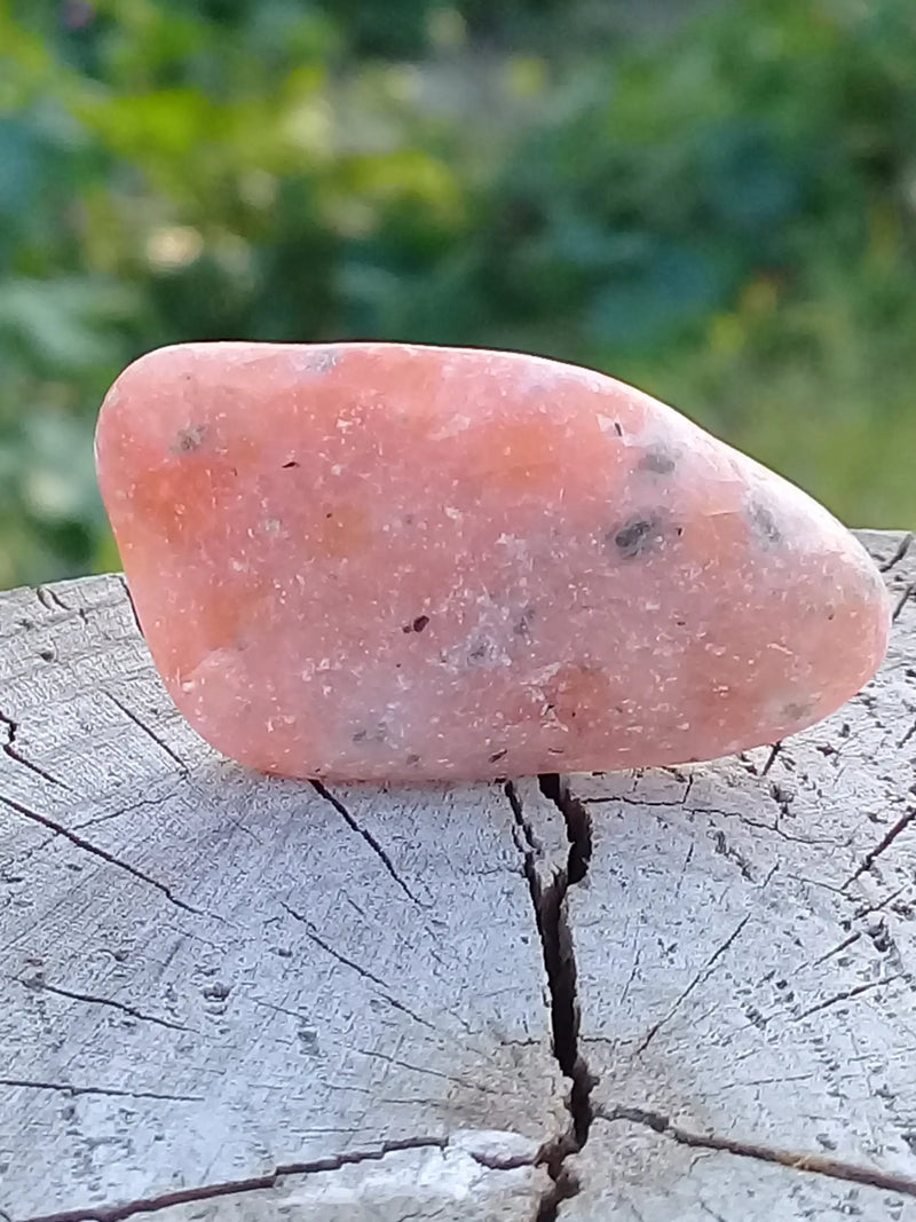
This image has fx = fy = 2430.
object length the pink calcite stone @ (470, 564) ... 4.0 centimeters
